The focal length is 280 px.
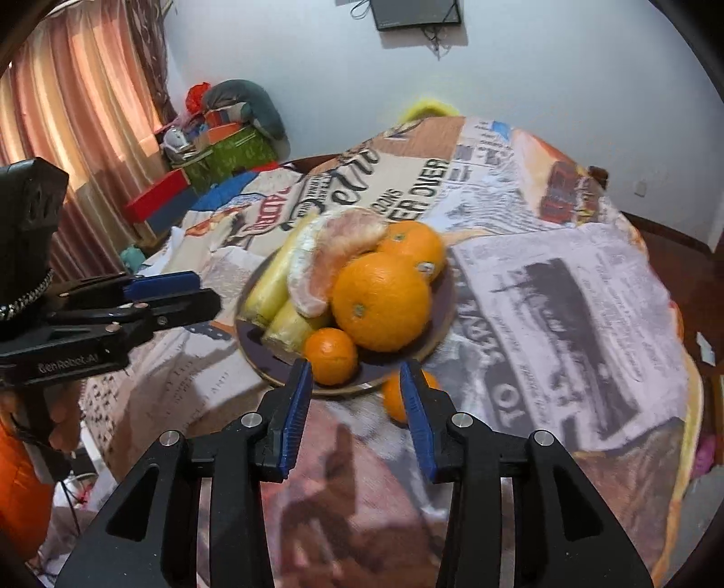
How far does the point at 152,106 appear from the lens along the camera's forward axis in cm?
118.1

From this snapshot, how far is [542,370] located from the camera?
0.508 ft

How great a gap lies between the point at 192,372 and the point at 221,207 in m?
0.84

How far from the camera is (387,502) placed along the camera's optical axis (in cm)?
12.4

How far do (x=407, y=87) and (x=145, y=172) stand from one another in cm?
157.8

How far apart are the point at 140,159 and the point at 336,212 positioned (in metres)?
1.80

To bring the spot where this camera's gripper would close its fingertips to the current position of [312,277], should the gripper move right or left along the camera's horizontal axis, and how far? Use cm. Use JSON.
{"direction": "left", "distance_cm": 2.9}

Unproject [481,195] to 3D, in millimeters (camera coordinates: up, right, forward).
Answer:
(151, 183, 353)

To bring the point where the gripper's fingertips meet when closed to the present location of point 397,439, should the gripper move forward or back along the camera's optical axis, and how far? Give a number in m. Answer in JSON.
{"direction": "forward", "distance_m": 0.022}

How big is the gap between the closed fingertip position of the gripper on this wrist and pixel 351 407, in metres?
0.06

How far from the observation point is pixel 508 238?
255 mm

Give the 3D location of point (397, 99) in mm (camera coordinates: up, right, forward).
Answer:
(1013, 217, 1135)

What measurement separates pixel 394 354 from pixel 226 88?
1.79 m

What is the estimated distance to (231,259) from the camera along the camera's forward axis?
0.31m

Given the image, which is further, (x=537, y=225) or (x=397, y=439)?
(x=537, y=225)

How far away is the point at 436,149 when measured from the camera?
455mm

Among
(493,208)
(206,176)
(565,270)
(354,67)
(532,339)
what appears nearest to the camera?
(532,339)

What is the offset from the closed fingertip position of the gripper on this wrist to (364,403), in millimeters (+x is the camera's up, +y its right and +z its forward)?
(-31, 6, 44)

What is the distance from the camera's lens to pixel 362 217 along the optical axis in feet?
0.71

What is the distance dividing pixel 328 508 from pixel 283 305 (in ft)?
0.48

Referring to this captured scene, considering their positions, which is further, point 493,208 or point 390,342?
point 493,208

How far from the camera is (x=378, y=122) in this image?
1.27 metres

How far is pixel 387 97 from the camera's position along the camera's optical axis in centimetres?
114.1

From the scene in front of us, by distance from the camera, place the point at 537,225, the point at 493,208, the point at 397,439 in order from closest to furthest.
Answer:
the point at 397,439, the point at 537,225, the point at 493,208

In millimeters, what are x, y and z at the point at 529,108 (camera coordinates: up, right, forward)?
(905, 829, 891)
